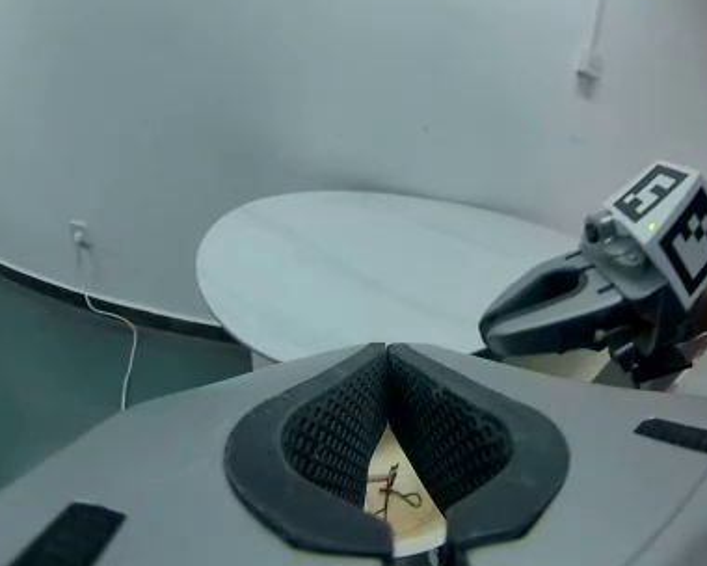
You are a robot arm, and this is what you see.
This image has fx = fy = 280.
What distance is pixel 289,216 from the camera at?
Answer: ~0.588 m
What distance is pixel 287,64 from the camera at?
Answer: ~0.607 m
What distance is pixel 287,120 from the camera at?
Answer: ~0.701 m
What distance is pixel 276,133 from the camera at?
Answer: ~0.723 m
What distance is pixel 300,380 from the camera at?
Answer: ~0.090 m
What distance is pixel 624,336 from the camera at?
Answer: ~0.163 m
